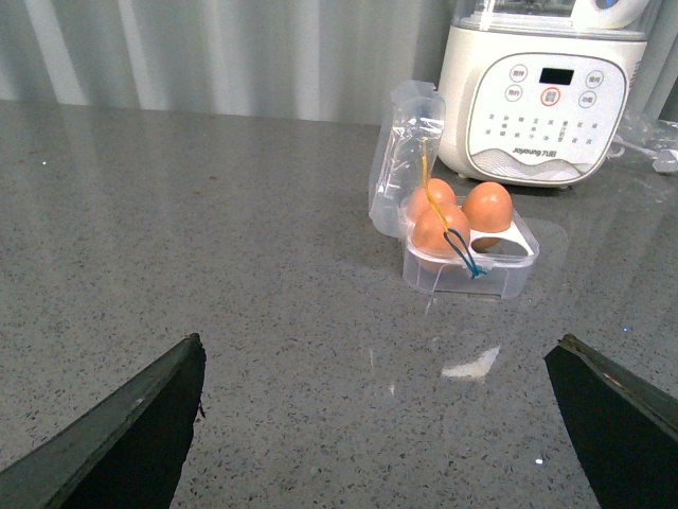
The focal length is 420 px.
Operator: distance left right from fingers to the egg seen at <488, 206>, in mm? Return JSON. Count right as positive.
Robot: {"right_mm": 112}
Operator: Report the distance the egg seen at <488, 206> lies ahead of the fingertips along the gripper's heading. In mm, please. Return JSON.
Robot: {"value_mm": 237}
